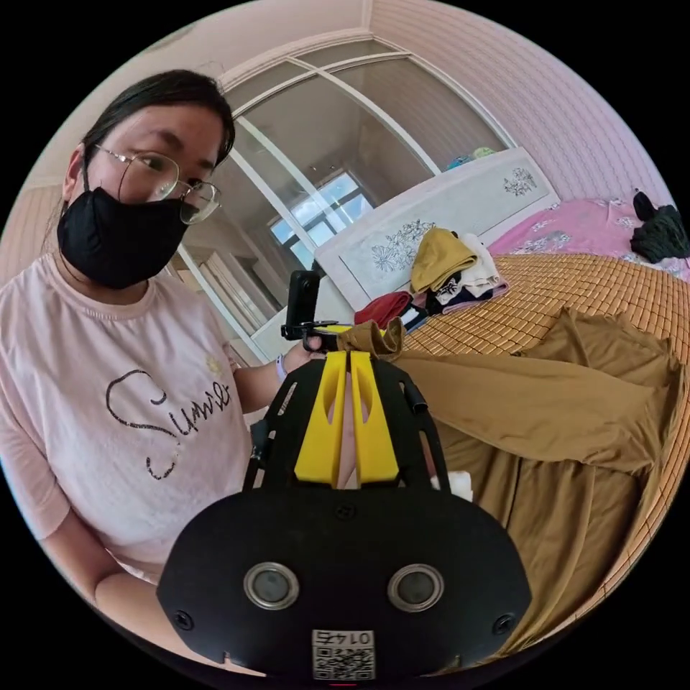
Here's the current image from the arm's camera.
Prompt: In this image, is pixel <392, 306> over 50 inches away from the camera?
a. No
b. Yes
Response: a

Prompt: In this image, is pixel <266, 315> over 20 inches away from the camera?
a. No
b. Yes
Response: b

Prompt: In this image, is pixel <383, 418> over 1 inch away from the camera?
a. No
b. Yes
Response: b

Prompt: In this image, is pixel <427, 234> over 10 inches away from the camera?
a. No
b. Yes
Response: b

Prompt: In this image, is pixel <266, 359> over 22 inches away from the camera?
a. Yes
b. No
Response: a

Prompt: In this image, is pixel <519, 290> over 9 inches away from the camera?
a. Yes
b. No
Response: a

